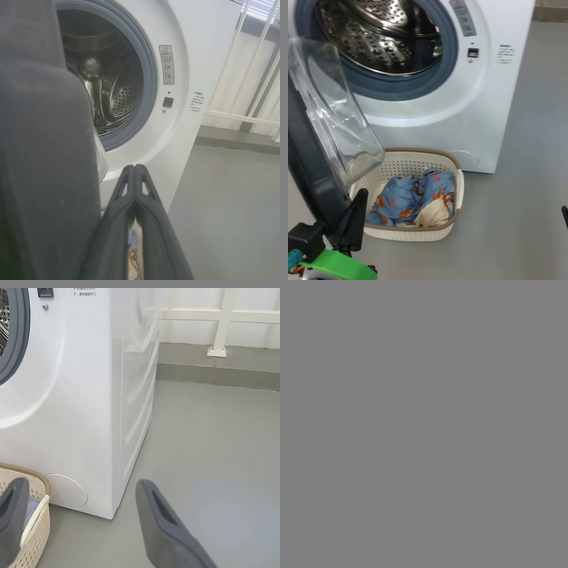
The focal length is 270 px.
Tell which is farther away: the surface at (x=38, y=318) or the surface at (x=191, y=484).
the surface at (x=191, y=484)

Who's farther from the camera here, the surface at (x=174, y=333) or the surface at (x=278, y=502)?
the surface at (x=174, y=333)

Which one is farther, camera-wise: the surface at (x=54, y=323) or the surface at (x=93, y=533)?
the surface at (x=93, y=533)

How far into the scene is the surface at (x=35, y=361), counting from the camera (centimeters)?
~40cm

